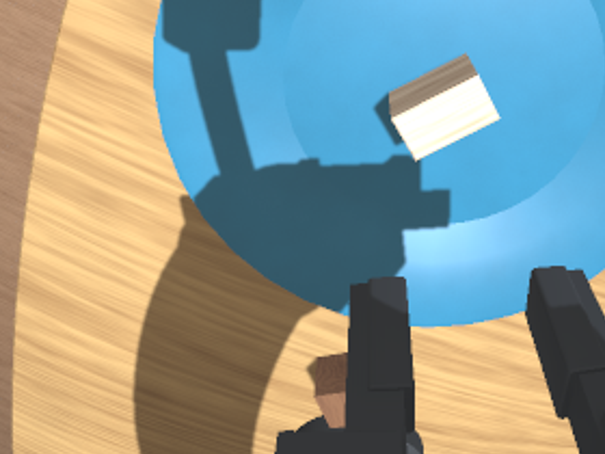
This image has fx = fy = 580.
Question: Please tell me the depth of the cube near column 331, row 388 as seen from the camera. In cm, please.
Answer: 31 cm

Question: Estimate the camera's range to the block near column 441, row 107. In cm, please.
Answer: 21 cm

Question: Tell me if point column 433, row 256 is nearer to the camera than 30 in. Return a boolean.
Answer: True

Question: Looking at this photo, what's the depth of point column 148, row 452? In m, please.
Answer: 0.42 m

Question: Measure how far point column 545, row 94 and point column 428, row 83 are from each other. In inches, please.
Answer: 2 in

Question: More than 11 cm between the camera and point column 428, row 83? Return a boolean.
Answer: True

